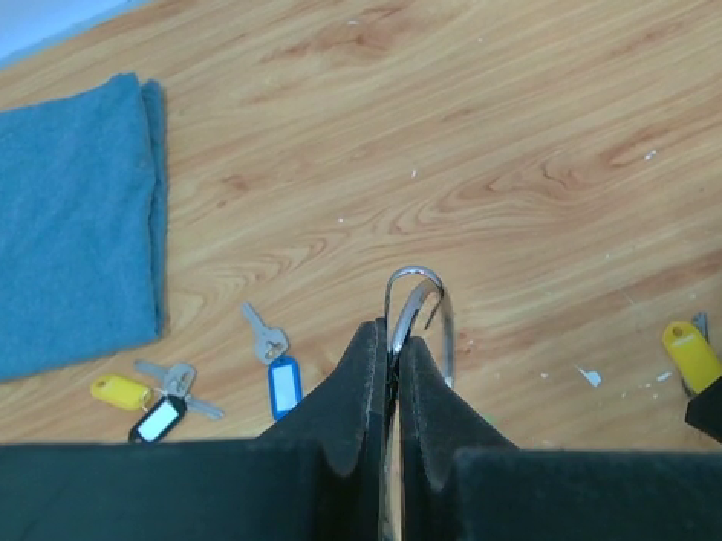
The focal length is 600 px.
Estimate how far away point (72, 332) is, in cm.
44.8
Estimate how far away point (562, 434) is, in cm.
36.1
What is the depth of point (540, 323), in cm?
38.7
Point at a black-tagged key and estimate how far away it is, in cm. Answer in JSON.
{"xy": [167, 411], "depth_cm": 42.0}
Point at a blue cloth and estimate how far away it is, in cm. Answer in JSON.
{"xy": [58, 193], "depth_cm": 49.6}
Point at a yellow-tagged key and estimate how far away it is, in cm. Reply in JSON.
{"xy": [698, 364], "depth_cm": 35.2}
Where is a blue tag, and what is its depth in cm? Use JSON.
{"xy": [283, 372], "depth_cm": 41.2}
